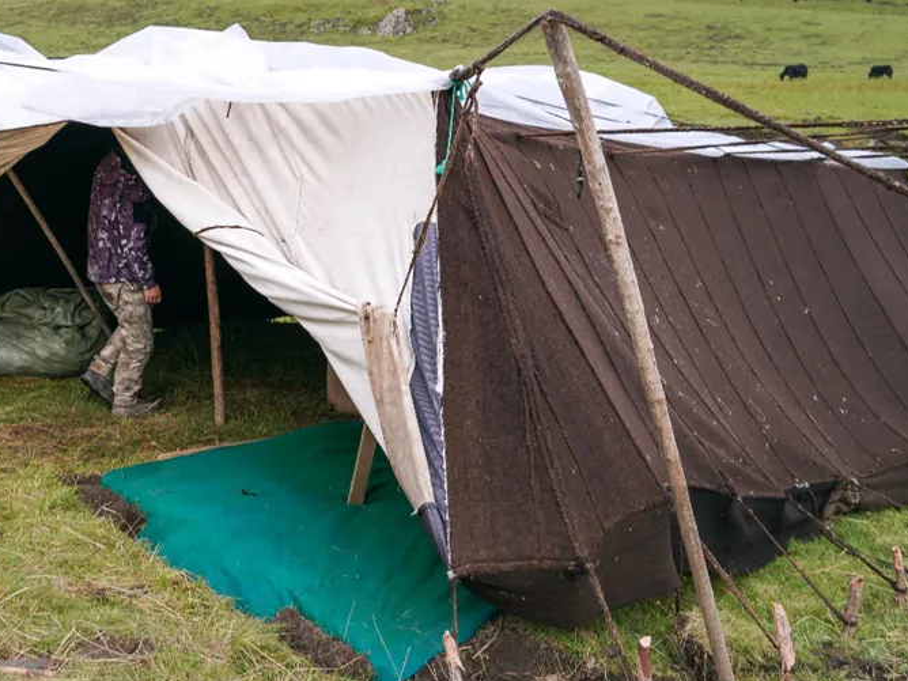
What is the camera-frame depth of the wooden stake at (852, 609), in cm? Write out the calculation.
Opposite edges: (859, 574), (847, 635)
Real span parallel to the image plane ≈ 24.4 cm
Span in the image = √((859 − 847)² + (635 − 574)²) = 62 px
Focal length ≈ 1010 px
Distance from the camera = focal length × real span / span in the image = 1010 × 24.4 / 62 = 397.5 cm
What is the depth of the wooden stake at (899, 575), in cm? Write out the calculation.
Opposite edges: (897, 544), (903, 606)
Real span parallel to the image plane ≈ 25.7 cm
Span in the image = √((903 − 897)² + (606 − 544)²) = 62 px
Distance from the camera = focal length × real span / span in the image = 1010 × 25.7 / 62 = 418.7 cm
